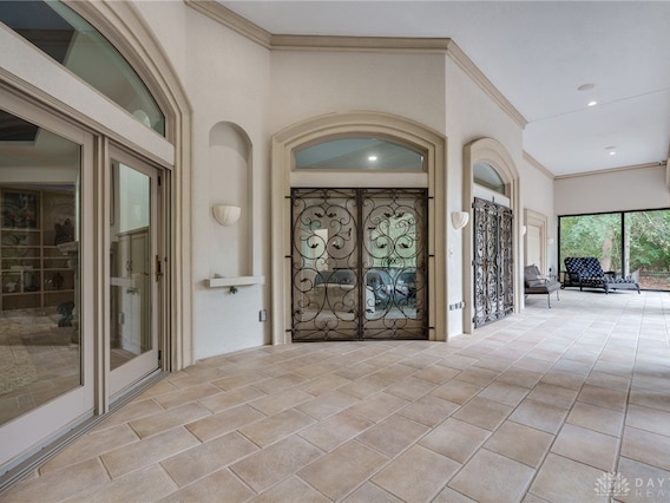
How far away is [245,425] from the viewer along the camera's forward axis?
227 centimetres

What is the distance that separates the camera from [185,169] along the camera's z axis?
3.48 meters

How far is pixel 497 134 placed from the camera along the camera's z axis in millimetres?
5685

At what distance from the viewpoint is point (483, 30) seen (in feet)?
13.3

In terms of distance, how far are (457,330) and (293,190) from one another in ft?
9.20

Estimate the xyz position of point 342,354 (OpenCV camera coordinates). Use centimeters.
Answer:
(9, 112, 378)

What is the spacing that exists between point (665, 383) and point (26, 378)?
184 inches

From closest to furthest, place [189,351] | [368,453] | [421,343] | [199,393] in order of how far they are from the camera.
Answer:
[368,453]
[199,393]
[189,351]
[421,343]

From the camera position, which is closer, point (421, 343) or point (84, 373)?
point (84, 373)

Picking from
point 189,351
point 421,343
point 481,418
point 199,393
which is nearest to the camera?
point 481,418

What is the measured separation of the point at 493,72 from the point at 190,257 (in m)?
4.83

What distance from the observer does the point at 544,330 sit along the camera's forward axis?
489 centimetres

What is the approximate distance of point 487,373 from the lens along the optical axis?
3.13m

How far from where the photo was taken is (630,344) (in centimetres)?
407

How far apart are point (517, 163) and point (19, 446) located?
23.9 feet

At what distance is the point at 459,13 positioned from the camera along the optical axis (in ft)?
12.5

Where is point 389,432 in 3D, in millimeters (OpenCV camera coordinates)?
(342, 1120, 2136)

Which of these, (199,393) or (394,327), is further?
(394,327)

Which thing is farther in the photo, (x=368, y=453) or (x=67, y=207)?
(x=67, y=207)

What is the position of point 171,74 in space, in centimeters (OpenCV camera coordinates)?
(-149, -161, 324)

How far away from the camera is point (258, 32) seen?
4.08m

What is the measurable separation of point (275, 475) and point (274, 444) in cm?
28

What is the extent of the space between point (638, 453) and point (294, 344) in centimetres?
321
